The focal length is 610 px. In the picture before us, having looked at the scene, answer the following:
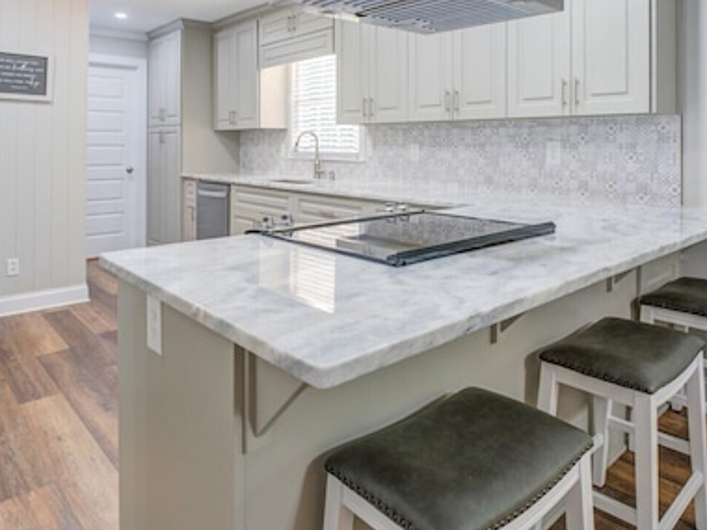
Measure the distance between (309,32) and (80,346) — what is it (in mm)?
2799

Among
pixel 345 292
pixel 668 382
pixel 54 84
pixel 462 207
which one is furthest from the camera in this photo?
pixel 54 84

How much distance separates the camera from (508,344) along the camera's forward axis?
5.49 feet

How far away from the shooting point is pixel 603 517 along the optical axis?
6.63ft

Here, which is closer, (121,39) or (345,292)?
(345,292)

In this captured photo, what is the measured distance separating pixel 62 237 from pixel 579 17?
3908 mm

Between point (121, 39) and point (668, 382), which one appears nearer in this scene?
point (668, 382)

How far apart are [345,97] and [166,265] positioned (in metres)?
3.14

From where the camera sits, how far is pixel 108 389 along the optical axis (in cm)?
311

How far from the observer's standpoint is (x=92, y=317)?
14.7ft

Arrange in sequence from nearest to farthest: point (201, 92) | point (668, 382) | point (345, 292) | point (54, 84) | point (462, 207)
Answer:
point (345, 292) < point (668, 382) < point (462, 207) < point (54, 84) < point (201, 92)

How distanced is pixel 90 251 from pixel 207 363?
615 centimetres

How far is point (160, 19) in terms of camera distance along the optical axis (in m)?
5.73

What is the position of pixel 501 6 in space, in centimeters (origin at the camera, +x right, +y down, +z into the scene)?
(47, -82, 195)

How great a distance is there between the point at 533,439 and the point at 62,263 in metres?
4.46

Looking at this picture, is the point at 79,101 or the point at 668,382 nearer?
the point at 668,382

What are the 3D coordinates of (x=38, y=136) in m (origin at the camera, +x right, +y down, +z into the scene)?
(-2.32, -0.94, 4.55)

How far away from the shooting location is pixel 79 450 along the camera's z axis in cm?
246

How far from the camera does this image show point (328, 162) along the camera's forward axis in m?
4.98

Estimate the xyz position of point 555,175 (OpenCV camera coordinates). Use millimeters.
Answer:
(1104, -483, 3317)

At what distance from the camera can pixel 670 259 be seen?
269 cm

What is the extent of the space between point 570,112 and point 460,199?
72cm

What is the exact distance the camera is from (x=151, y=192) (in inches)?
251
